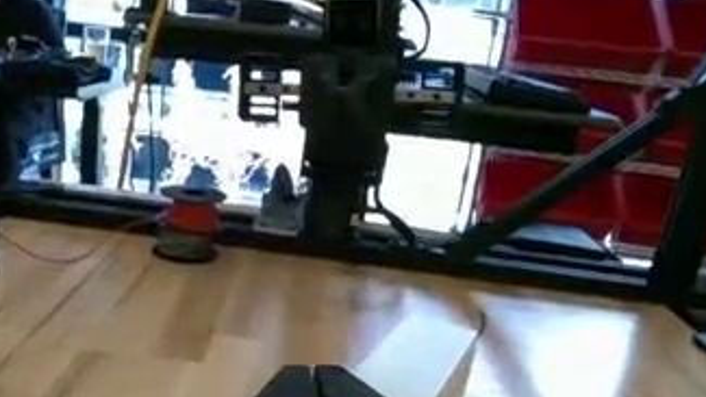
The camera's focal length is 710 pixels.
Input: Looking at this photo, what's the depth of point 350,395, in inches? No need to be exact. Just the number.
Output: 4
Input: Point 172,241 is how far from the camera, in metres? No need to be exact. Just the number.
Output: 0.71
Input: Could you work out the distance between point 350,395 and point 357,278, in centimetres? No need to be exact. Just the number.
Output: 65
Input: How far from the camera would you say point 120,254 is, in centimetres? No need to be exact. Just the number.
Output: 70
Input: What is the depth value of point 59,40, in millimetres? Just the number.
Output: 2489
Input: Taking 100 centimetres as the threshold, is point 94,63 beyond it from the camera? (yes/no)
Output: Yes
